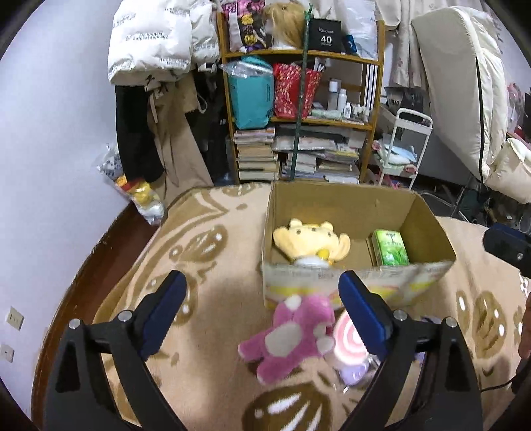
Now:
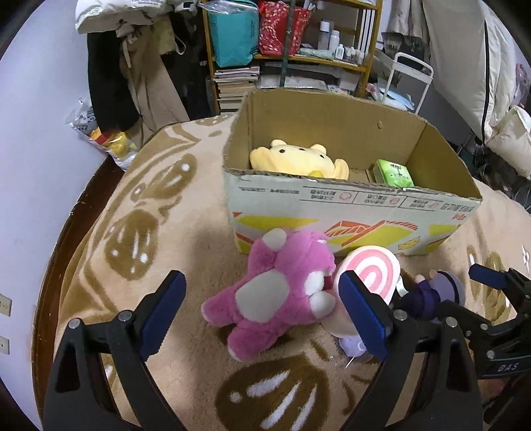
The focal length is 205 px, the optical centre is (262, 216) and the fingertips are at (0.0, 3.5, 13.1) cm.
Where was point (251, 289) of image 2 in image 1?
[276, 334]
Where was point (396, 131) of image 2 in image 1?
[390, 205]
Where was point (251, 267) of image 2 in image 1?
[276, 320]
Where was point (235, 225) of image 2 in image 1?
[266, 292]
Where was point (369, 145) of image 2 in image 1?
[368, 218]
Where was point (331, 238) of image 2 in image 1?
[332, 301]
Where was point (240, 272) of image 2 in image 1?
[267, 323]
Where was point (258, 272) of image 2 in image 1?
[281, 323]
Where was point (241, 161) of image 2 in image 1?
[268, 242]
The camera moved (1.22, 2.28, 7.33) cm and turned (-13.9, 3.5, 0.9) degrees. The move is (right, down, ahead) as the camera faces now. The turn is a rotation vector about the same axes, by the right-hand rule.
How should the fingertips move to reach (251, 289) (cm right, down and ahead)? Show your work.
Match in image 1: (276, 334)
Lens distortion: too large to triangulate
Estimated depth ≈ 13.9 cm
Right of the camera ≈ -0.8 cm
Down from the camera ≈ 5.2 cm
From the fingertips = (right, down, depth) − fingertips = (-0.8, 5.2, 13.9) − (0.0, 3.5, 13.1) = (-0.8, 1.7, 0.8) cm
Would closing now pinch that exact spot? no
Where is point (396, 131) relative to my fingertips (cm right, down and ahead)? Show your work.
Match in image 1: (390, 205)
Lens distortion: too large to triangulate
Estimated depth ≈ 21.3 cm
Right of the camera ≈ 17.8 cm
Down from the camera ≈ -11.4 cm
From the fingertips = (right, down, depth) − fingertips = (17.8, -11.4, 21.3) − (0.0, 3.5, 13.1) = (17.8, -14.9, 8.2) cm
Would closing now pinch that exact spot? no
